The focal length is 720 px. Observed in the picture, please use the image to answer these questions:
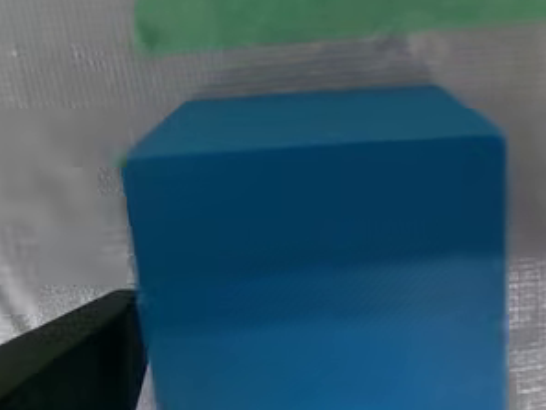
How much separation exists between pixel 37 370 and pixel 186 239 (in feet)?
0.070

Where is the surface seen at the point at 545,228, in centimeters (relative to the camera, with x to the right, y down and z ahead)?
(4.4, 0.4, 11.3)

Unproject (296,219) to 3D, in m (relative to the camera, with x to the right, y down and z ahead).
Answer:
(0.003, 0.002, 0.075)

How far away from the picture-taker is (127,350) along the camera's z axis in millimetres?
101

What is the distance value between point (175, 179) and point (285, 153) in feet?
0.037

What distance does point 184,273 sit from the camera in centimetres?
7.7

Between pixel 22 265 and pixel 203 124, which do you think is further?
pixel 22 265

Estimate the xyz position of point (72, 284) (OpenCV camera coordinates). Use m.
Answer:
(-0.032, 0.013, 0.119)

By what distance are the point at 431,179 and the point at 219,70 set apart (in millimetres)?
46

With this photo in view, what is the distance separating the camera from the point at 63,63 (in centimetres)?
10.8

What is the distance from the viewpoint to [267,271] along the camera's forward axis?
0.077 m

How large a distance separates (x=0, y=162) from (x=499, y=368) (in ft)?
0.257

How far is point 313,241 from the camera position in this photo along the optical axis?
0.249ft

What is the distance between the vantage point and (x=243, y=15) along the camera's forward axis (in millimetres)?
106

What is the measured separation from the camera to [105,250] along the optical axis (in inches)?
4.63

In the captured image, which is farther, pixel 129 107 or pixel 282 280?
pixel 129 107

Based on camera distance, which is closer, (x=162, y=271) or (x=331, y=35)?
(x=162, y=271)

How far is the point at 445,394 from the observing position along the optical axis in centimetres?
8.0

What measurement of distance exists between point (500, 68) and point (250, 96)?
38mm

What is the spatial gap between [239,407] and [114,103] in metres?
0.051

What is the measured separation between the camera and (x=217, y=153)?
7.3 cm
